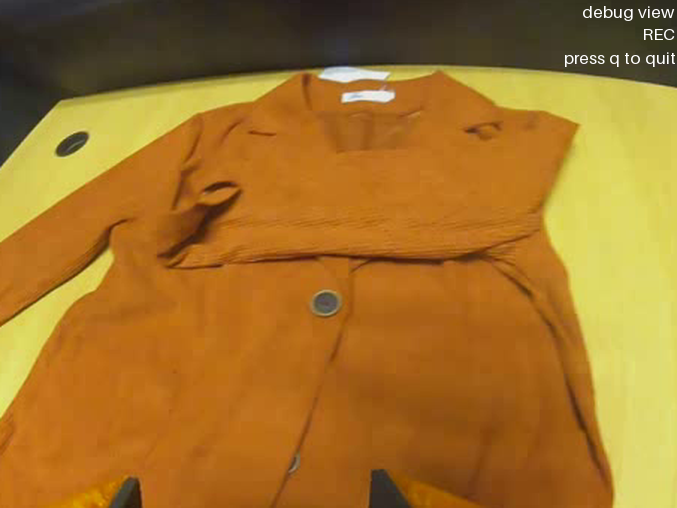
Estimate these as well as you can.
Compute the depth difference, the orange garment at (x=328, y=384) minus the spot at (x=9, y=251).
-6.1in

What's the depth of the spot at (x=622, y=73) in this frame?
19.1in

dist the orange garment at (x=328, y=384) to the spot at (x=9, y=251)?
16.4in

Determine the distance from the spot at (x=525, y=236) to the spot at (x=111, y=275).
13.8in

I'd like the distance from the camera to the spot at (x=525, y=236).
13.8in

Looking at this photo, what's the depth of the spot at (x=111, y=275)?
15.5in

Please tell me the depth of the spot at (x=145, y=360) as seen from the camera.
13.5in

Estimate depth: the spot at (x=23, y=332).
15.2in

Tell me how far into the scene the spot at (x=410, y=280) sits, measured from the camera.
14.0in

